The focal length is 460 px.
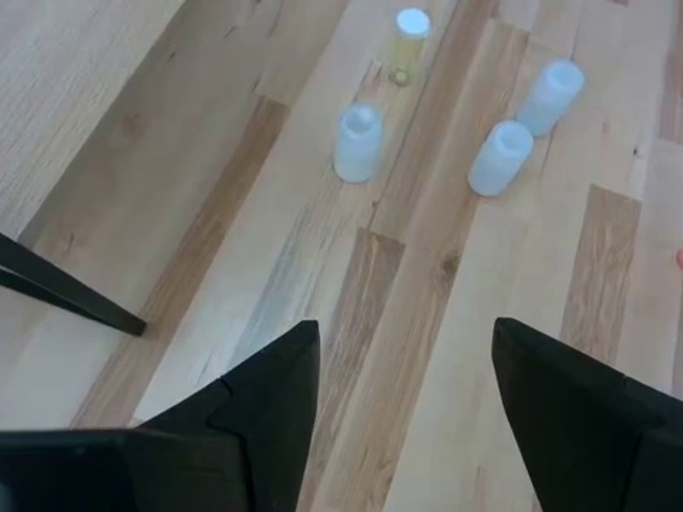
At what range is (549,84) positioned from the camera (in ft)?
1.156

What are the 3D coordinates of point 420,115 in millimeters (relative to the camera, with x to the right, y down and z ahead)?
(70, -123, 404)

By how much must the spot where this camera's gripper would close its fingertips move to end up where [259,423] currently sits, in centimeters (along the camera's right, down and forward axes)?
(-2.7, 0.2, -4.5)

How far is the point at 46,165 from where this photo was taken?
205mm

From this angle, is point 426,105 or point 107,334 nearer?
point 107,334

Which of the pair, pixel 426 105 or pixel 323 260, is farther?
pixel 426 105

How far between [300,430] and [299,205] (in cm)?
29.2

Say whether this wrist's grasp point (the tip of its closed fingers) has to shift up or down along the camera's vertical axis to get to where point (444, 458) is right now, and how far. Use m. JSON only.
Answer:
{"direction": "down", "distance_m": 0.117}

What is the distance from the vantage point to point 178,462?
0.140 ft

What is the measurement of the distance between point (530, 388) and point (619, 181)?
14.99 inches

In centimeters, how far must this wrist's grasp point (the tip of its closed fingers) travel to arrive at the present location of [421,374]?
22.9

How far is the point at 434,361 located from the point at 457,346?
0.83 inches

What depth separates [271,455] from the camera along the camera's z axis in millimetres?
69

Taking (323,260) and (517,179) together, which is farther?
(517,179)

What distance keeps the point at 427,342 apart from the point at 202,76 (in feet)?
0.968

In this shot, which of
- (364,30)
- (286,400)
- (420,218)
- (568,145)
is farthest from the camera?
(364,30)

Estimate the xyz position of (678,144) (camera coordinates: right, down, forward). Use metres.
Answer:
(0.311, -0.103, 0.408)

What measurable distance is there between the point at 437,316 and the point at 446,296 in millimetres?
17

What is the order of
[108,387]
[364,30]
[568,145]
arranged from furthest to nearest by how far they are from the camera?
[364,30]
[568,145]
[108,387]

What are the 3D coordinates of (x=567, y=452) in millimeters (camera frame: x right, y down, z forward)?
(37, 32, 72)

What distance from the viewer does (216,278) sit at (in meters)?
0.343

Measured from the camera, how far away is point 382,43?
43.2 centimetres

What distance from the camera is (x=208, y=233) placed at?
0.355 metres

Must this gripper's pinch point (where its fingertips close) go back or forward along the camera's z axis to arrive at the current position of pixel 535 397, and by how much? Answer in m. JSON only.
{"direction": "back", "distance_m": 0.026}

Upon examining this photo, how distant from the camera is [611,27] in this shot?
0.456m

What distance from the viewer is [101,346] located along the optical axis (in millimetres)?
322

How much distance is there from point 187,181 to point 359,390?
209 mm
